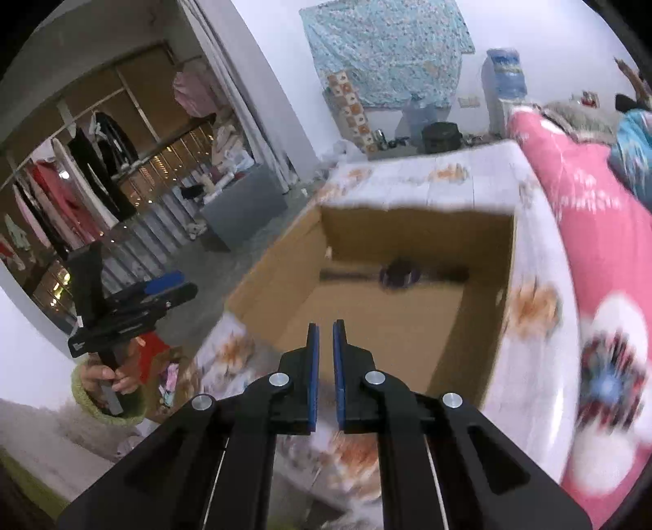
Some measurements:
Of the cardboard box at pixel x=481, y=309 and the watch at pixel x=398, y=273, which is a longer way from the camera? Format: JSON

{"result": "watch"}

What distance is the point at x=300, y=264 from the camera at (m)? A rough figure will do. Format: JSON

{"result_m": 0.40}

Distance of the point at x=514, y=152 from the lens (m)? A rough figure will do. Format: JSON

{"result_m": 0.43}

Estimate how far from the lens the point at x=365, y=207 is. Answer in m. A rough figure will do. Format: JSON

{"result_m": 0.36}

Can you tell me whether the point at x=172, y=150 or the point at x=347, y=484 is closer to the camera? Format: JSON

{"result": "point at x=347, y=484"}

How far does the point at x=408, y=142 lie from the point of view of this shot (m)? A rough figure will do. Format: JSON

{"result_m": 1.83}

